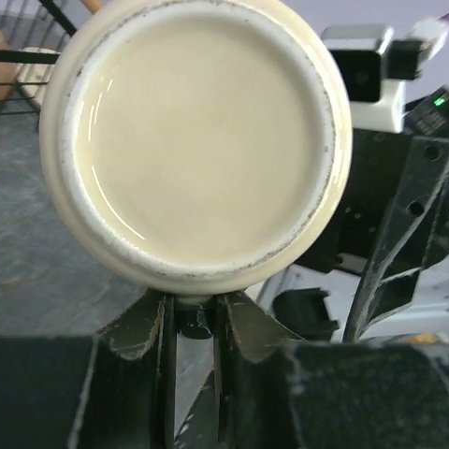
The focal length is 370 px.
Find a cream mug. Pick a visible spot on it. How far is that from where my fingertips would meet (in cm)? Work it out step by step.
Where the fingertips would meet: pixel (197, 272), depth ≈ 14.9 cm
Cream mug: pixel (197, 126), depth ≈ 9.1 cm
Ahead = object depth - fingertip depth = 9.1 - 14.9 = -5.8 cm
Right of the fingertips ≈ 0.1 cm
Down from the fingertips ≈ -4.3 cm
Total distance = √(ahead² + right² + down²) = √((-5.8)² + 0.1² + (-4.3)²) = 7.2 cm
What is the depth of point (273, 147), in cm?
9.2
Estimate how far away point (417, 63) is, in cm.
21.1
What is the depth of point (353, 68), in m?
0.222
